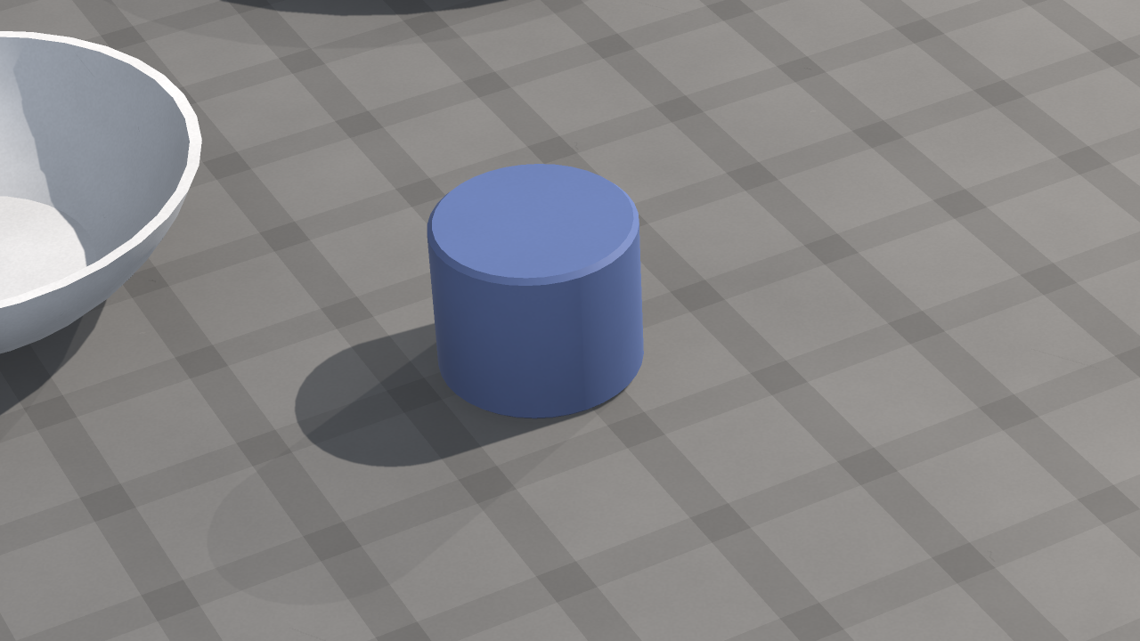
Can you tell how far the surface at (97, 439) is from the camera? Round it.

68 cm.

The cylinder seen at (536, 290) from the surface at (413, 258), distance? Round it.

8 cm.

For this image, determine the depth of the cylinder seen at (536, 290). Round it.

66 cm.

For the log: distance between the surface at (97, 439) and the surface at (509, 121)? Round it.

16 cm.

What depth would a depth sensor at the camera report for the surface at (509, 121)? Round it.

79 cm.

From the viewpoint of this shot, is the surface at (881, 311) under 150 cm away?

Yes.

